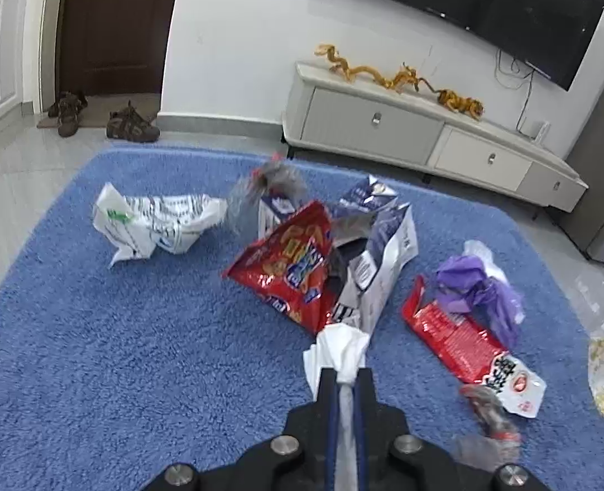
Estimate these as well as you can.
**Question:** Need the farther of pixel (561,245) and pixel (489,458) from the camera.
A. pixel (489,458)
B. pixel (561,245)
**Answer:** B. pixel (561,245)

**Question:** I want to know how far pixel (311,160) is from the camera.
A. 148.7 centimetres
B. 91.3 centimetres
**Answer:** A. 148.7 centimetres

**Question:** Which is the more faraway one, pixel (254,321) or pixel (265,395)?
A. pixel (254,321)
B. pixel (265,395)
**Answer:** A. pixel (254,321)

